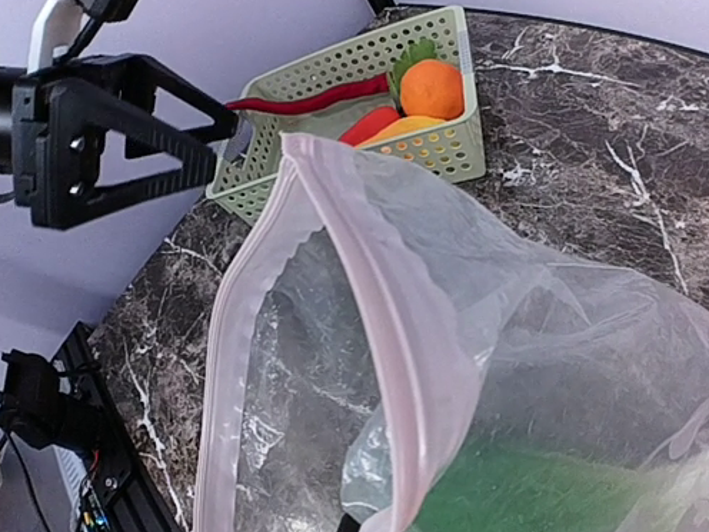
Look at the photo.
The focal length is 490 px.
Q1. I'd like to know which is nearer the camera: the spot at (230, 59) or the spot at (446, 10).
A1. the spot at (446, 10)

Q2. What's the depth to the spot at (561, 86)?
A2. 46.7 cm

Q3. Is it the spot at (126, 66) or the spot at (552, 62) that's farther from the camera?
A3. the spot at (552, 62)

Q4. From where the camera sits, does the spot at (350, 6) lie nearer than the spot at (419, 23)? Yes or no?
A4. no

